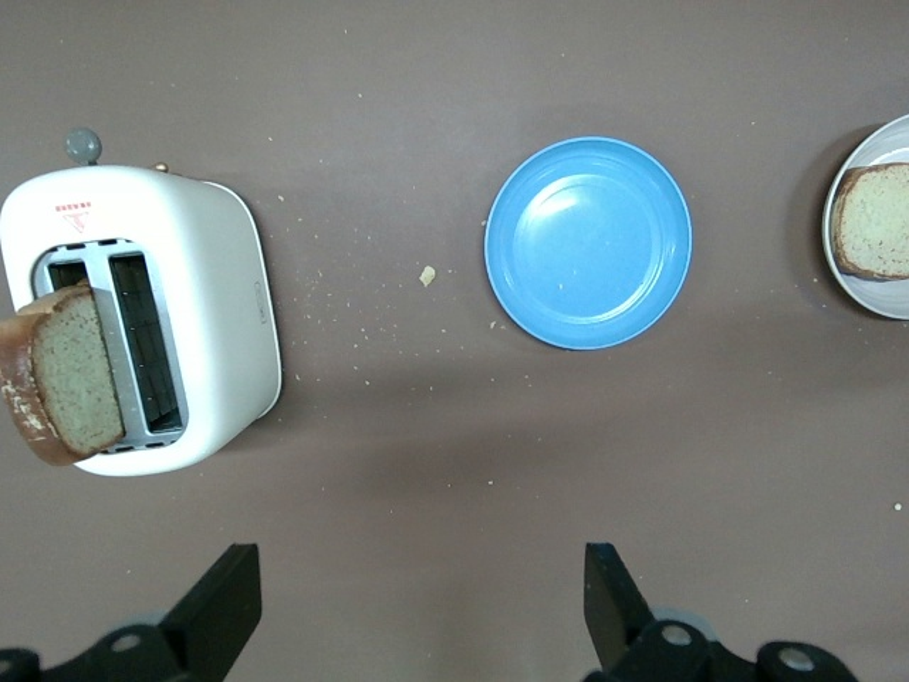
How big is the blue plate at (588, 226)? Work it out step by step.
Real span ≈ 19.8 cm
Opposite edges: (588, 138), (588, 348)
Apparent span = 348 - 138 = 210 px
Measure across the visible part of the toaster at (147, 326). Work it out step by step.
Real span ≈ 21.8 cm
Opposite edges: (112, 164), (179, 468)
Apparent span = sqrt((179 - 112)^2 + (468 - 164)^2) = 311 px
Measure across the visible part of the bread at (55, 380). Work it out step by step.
Real span ≈ 10.3 cm
Opposite edges: (37, 301), (75, 461)
Apparent span = sqrt((75 - 37)^2 + (461 - 301)^2) = 164 px
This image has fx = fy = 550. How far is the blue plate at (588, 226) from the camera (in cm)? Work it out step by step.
Depth = focal length * real span / apparent span = 550 * 19.8 / 210 = 51.9 cm
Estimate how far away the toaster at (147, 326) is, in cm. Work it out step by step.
Depth = focal length * real span / apparent span = 550 * 21.8 / 311 = 38.6 cm
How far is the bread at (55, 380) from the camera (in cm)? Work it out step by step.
Depth = focal length * real span / apparent span = 550 * 10.3 / 164 = 34.5 cm
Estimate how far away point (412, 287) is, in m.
0.545
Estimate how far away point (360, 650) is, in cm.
61.5
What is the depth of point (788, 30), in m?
0.515
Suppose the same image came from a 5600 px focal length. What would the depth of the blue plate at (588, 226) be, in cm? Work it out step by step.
Depth = focal length * real span / apparent span = 5600 * 19.8 / 210 = 528.0 cm
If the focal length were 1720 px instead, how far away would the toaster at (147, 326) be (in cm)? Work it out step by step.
Depth = focal length * real span / apparent span = 1720 * 21.8 / 311 = 120.6 cm
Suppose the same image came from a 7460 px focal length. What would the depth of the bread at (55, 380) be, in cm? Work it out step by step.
Depth = focal length * real span / apparent span = 7460 * 10.3 / 164 = 468.5 cm
